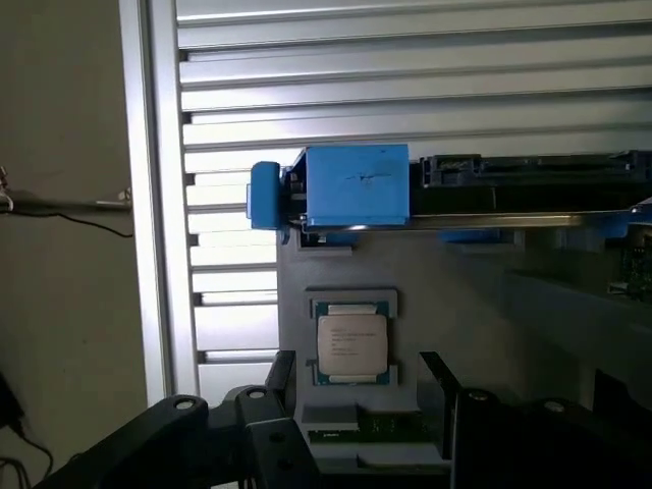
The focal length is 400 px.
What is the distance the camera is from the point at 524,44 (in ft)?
0.829

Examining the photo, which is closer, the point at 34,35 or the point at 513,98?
the point at 513,98

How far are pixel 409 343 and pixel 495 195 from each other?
6.78 inches

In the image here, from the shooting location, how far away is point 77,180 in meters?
1.108

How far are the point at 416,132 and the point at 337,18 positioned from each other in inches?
3.49

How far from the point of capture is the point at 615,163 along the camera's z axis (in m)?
0.104

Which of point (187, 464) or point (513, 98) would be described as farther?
point (513, 98)

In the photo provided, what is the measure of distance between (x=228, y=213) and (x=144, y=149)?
0.070m

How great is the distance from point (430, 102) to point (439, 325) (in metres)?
0.144

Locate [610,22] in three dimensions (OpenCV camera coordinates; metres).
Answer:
(0.179, -0.142, 0.249)

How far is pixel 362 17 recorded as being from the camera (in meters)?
0.255

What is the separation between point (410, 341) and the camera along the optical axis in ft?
0.848

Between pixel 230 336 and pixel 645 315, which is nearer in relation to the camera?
pixel 645 315

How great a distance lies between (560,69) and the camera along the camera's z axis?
25.3 cm

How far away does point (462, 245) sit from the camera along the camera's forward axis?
245 millimetres

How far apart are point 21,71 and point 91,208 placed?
0.831 m

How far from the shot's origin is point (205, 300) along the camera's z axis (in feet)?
0.891

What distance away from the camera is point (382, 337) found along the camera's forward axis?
0.244 m

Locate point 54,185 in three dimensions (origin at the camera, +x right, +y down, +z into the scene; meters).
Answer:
(-0.762, -0.178, 1.115)

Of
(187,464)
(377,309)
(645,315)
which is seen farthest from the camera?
(377,309)

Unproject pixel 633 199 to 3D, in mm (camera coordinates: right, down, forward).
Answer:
(80, -13, 103)

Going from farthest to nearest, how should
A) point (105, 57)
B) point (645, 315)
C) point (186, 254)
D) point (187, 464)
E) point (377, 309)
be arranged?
1. point (105, 57)
2. point (186, 254)
3. point (377, 309)
4. point (645, 315)
5. point (187, 464)

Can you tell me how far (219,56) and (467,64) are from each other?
0.160 meters
